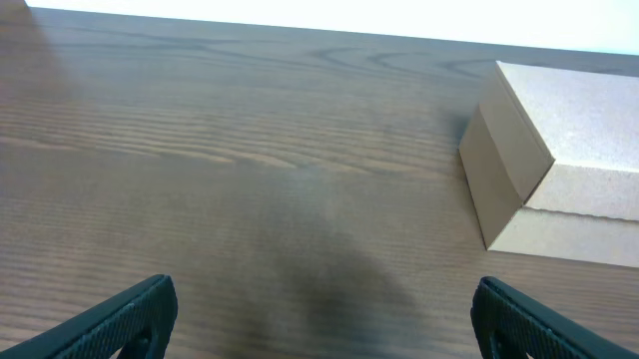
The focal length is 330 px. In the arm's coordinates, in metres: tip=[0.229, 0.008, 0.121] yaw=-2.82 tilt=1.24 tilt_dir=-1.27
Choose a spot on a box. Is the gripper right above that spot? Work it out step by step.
Box: pixel (549, 146)
Going straight down, the gripper lands: below the picture
Offset right in the picture ≈ 0.144 m
Offset up in the picture ≈ 0.113 m
Picture right, in the arm's axes = (cos(yaw), sin(yaw)) = (cos(-2.82), sin(-2.82)) = (-0.949, -0.316)
Picture up, in the arm's axes = (-sin(yaw), cos(yaw)) = (0.316, -0.949)
Move = offset right × picture right + offset up × picture up = 0.144 × (-0.949, -0.316) + 0.113 × (0.316, -0.949) = (-0.101, -0.153) m
New position = tip + move = (0.229, 0.008) + (-0.101, -0.153) = (0.128, -0.145) m
Length of the move = √((-0.101)² + (-0.153)²) = 0.183 m
Lined up (within 0.02 m)? 0.183 ≥ 0.02, so no
